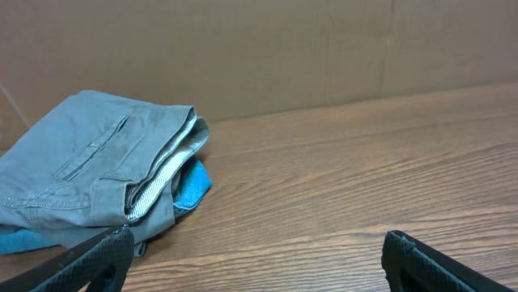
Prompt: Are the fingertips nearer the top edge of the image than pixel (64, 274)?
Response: yes

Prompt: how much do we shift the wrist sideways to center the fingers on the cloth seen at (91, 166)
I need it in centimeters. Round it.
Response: 21 to the left

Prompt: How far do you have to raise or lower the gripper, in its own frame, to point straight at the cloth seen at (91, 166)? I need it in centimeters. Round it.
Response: 9 down

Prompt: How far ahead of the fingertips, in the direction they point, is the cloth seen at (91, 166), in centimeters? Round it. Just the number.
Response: 21

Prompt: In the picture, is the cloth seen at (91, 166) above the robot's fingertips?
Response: yes

